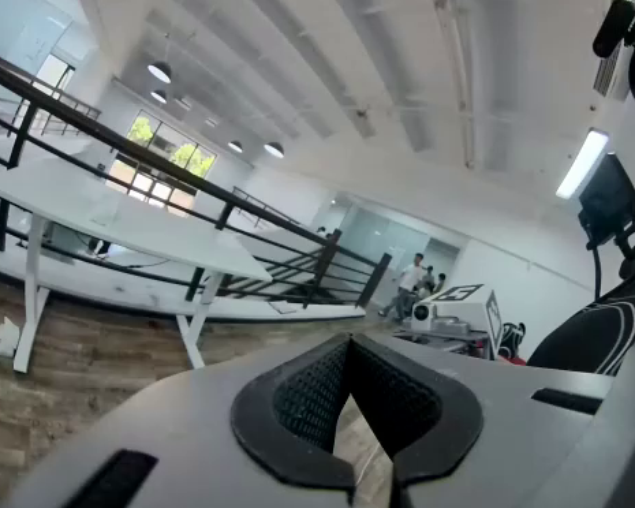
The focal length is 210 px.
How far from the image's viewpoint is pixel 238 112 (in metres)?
5.93

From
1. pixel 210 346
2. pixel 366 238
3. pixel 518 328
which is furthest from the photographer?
pixel 366 238

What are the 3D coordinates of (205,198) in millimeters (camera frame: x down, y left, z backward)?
(-1942, 4128, -7017)

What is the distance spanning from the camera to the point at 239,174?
726.1cm

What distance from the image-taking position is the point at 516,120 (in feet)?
5.53

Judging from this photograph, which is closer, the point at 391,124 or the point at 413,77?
the point at 413,77

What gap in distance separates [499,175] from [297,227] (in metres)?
3.97

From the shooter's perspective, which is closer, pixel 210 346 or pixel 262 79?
pixel 210 346

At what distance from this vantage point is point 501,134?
2093 millimetres

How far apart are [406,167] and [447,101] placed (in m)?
1.87

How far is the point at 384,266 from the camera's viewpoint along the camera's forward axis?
4.03 metres

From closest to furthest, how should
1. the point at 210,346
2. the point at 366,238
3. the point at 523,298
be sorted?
the point at 210,346 < the point at 523,298 < the point at 366,238

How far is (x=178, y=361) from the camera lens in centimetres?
116.1

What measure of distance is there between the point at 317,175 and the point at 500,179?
463.1 centimetres

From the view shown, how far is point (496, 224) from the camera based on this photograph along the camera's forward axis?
2.87 metres

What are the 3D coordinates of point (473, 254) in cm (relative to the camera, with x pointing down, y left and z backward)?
(6.1, -277.4, -309.2)

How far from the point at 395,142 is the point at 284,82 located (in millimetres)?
3203

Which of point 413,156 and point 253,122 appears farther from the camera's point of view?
point 253,122

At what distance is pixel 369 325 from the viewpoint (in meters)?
3.68

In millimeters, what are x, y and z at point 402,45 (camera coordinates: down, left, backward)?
(-2930, -1107, -1906)

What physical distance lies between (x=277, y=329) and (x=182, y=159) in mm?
7315

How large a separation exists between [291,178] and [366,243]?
125.85 inches

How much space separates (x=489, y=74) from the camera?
1389 millimetres
